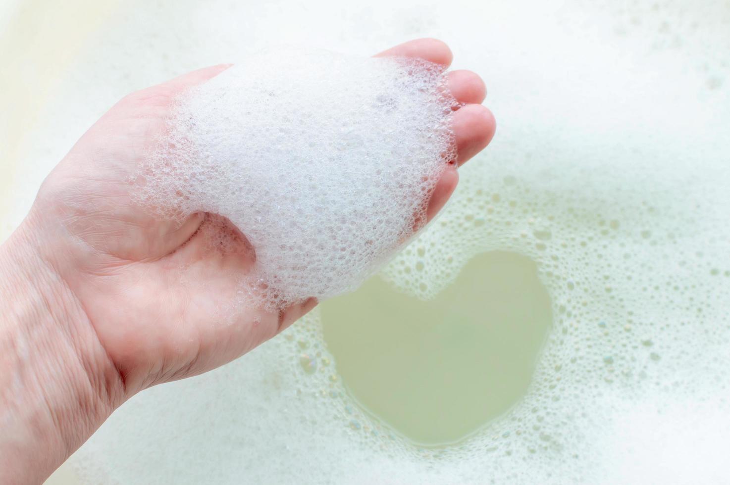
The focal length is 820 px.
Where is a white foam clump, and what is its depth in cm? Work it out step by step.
Pixel: (309, 163)
Endpoints: (143, 187), (452, 141)
Apparent span = sqrt((452 - 143)^2 + (187 - 141)^2) = 312 px
Physical span ≈ 11.4 cm
Depth = focal length * physical span / apparent span = 820 * 11.4 / 312 = 30.0 cm
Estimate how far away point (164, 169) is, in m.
0.29
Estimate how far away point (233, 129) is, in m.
0.30
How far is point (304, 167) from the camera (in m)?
0.30
